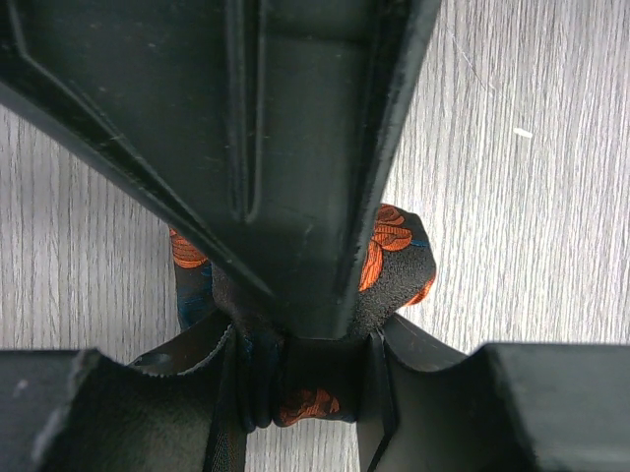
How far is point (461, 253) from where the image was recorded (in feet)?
0.540

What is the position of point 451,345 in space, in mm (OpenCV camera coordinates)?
(59, 47, 167)

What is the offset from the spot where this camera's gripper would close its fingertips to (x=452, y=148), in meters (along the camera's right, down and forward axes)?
(0.060, -0.056, 0.012)

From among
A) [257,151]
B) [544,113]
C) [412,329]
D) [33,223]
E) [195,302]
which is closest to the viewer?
[257,151]

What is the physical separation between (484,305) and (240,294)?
4.66 inches

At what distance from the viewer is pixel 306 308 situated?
3.16 inches

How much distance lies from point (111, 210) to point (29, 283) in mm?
41

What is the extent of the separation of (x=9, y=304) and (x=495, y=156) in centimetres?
20.2

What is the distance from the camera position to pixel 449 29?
6.23 inches

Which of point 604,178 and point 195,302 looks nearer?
point 195,302

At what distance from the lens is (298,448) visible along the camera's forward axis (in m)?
0.161

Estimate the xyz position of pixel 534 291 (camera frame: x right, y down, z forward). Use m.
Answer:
(0.097, 0.024, 0.170)

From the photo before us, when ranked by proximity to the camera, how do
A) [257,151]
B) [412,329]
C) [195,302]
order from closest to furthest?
1. [257,151]
2. [412,329]
3. [195,302]

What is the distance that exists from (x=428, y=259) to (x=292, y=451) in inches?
4.32

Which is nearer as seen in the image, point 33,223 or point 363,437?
point 363,437

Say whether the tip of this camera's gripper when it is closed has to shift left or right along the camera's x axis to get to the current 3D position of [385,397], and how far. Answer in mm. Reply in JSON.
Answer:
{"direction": "right", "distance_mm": 17}

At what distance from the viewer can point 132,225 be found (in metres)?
0.147

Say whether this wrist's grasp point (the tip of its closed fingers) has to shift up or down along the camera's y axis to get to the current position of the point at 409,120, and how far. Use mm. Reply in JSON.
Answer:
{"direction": "up", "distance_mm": 67}

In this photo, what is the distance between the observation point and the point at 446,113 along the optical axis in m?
0.160

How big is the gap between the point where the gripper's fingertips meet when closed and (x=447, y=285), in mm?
62

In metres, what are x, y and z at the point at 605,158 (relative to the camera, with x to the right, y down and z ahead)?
(0.129, -0.035, 0.171)

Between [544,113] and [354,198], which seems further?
[544,113]

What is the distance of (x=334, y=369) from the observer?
10.4 centimetres

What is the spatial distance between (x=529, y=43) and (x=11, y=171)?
21.3cm

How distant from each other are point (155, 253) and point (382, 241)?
3.71 inches

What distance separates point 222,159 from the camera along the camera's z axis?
0.205 ft

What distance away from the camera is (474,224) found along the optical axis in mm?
165
